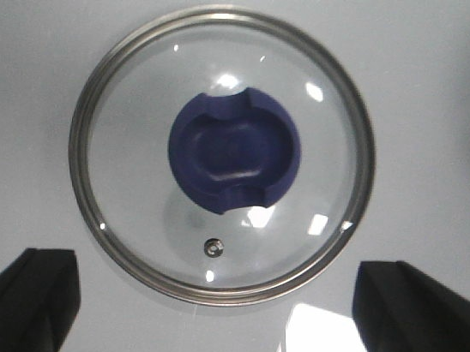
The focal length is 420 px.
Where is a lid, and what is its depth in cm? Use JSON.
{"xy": [223, 154], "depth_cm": 19.6}
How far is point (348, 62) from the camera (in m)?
0.253
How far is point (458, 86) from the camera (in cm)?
25.6
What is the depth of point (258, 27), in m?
0.249
